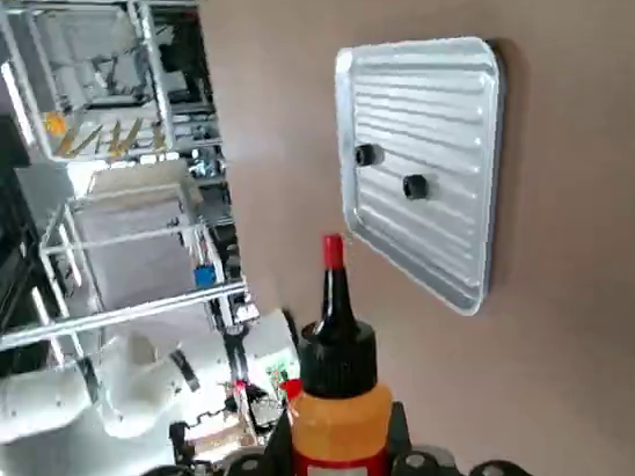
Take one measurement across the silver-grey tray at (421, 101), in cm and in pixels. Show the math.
True span: about 19.8 cm
Opposite edges: (420, 42), (420, 283)
Span in the image = 283 - 42 = 241 px
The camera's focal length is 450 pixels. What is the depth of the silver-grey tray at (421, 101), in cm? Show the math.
Depth = focal length * true span / span in the image = 450 * 19.8 / 241 = 37.0 cm
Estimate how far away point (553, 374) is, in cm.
29.6
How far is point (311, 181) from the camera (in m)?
0.673
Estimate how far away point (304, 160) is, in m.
0.680
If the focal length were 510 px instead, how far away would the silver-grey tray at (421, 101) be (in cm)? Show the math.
Depth = focal length * true span / span in the image = 510 * 19.8 / 241 = 41.9 cm
